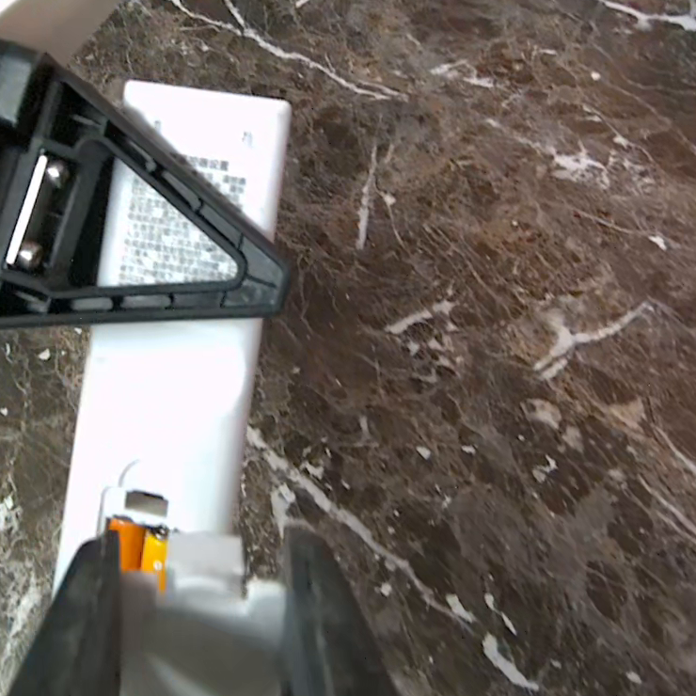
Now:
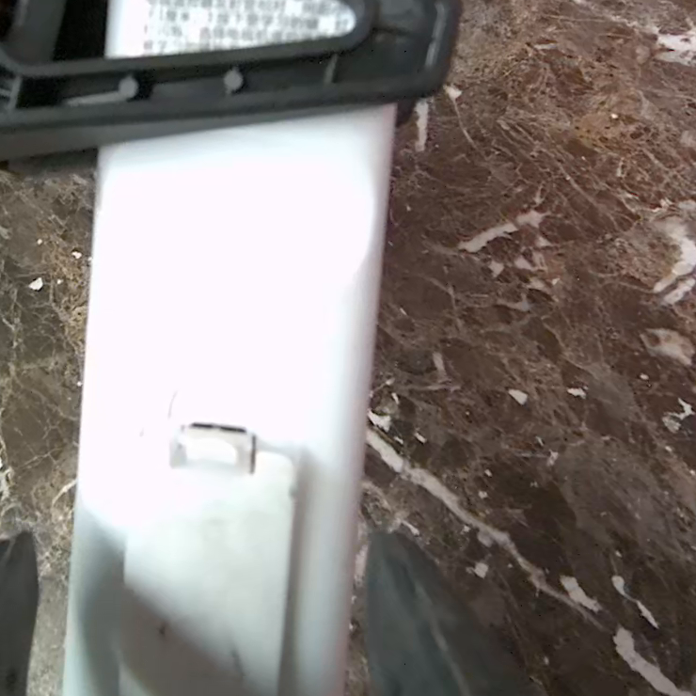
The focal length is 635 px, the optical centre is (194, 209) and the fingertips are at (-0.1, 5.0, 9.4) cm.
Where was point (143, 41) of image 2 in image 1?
[120, 266]
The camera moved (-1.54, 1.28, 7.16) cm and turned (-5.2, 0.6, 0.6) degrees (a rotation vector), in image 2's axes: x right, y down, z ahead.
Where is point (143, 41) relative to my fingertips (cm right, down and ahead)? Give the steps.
In image 1: (120, 266)
Lens distortion: small, but non-square pixels can throw off triangulation
Estimated depth: about 10.2 cm
Right of the camera: about -0.8 cm
Down from the camera: about -2.5 cm
Offset = (right, down, depth) - fingertips = (-0.8, -2.5, 10.2) - (-0.1, 5.0, 9.4) = (-0.7, -7.5, 0.8) cm
Would closing now pinch that exact spot? no
